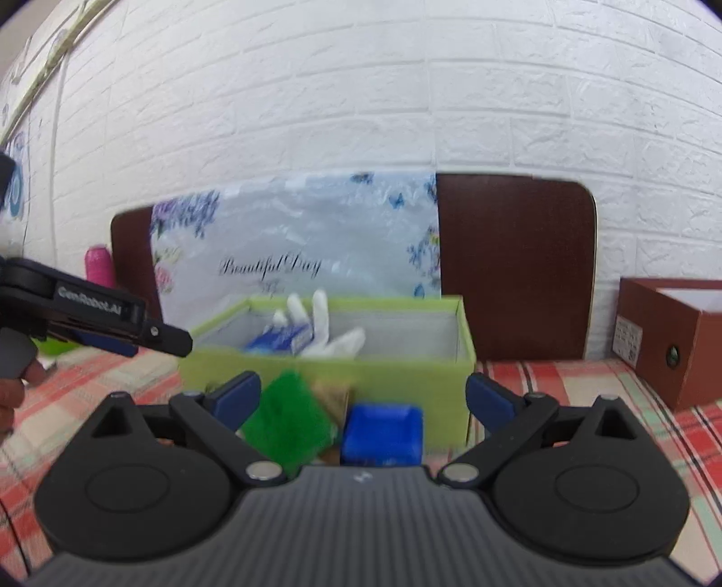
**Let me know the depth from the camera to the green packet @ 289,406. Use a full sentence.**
The camera sees the green packet @ 289,406 at a depth of 217 mm.

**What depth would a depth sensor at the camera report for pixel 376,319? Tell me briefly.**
Pixel 376,319 lies at roughly 402 mm from the camera.

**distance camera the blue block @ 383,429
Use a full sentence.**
The blue block @ 383,429 has a depth from the camera of 221 mm.

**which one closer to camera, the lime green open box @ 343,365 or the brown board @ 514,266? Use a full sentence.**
Depth-wise, of the lime green open box @ 343,365 and the brown board @ 514,266, the nearer is the lime green open box.

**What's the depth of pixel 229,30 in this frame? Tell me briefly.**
The camera sees pixel 229,30 at a depth of 419 mm.

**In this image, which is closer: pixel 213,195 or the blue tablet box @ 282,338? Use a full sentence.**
Comparing pixel 213,195 with the blue tablet box @ 282,338, the nearer to the camera is the blue tablet box @ 282,338.

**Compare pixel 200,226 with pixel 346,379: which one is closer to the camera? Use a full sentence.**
Comparing pixel 200,226 and pixel 346,379, the smaller distance from the camera belongs to pixel 346,379.

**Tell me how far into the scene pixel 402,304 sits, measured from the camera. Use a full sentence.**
From where the picture was taken, pixel 402,304 is about 393 mm away.

